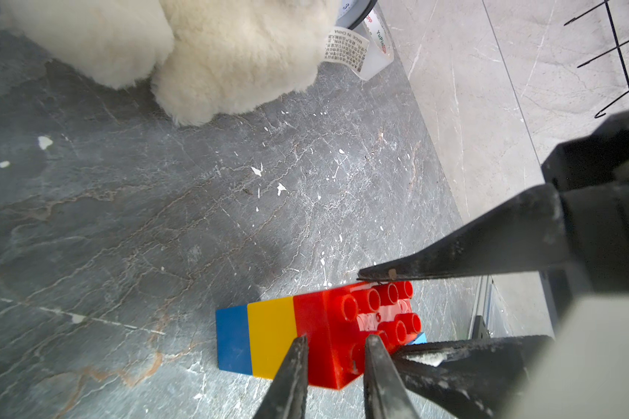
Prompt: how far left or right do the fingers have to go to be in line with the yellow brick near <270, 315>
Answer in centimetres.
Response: 3.1 centimetres to the left

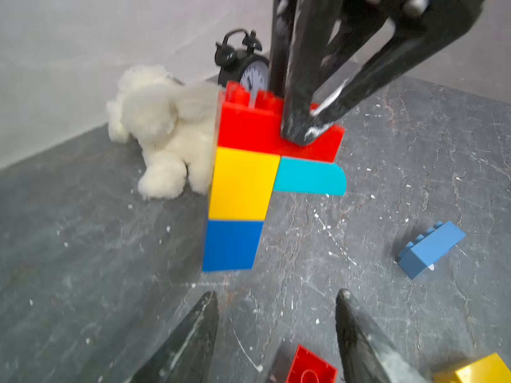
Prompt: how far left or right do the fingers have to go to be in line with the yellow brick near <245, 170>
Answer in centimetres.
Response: 1.5 centimetres to the left

